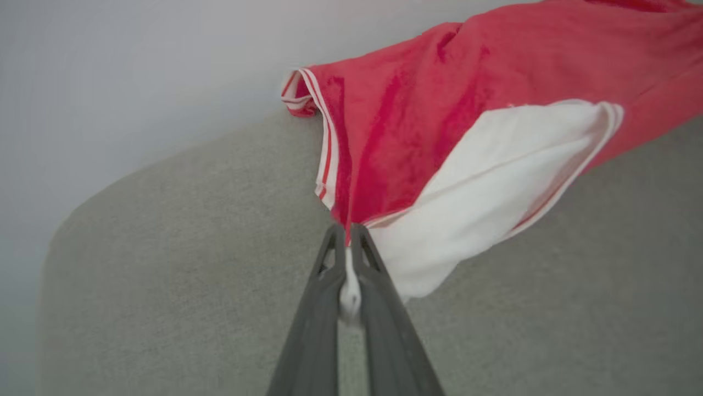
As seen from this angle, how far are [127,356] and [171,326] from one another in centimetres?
4.4

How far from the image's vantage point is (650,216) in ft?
0.61

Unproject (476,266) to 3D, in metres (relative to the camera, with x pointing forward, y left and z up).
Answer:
(0.192, -0.091, -0.055)

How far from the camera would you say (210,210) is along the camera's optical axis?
24.8 centimetres

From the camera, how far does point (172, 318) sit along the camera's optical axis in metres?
0.21

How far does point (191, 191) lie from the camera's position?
26.4 centimetres

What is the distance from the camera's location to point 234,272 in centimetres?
21.9

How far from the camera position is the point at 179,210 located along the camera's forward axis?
0.26m

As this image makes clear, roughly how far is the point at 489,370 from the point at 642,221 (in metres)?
0.16

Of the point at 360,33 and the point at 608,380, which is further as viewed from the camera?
the point at 360,33

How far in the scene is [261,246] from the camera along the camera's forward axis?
224mm

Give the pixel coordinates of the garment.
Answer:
(406,126)

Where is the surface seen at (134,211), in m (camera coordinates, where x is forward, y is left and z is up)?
(0.270, 0.222, -0.022)

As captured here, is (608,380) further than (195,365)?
No

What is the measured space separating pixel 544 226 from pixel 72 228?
45.4cm

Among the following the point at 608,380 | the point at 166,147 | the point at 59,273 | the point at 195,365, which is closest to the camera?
the point at 608,380

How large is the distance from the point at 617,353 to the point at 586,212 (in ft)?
0.31

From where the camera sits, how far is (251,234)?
0.757 feet
